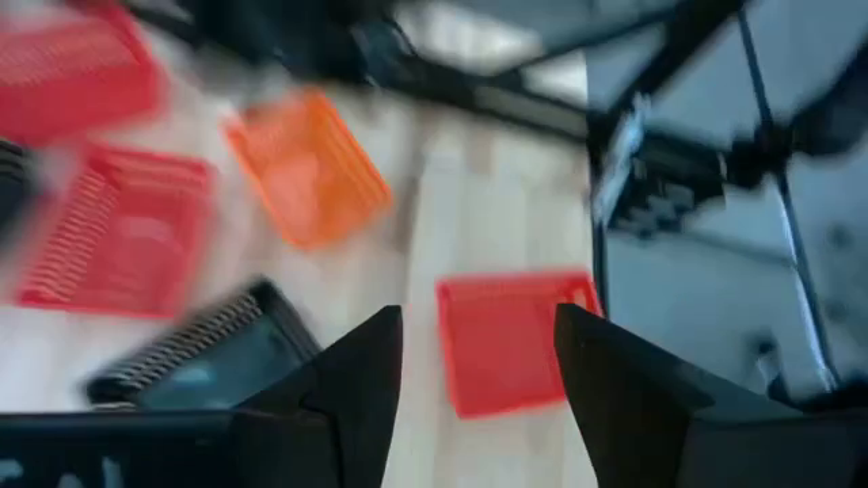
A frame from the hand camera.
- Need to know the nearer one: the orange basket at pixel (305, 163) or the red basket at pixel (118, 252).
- The red basket is nearer.
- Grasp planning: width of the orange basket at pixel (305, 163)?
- I'd put it at 118 mm.
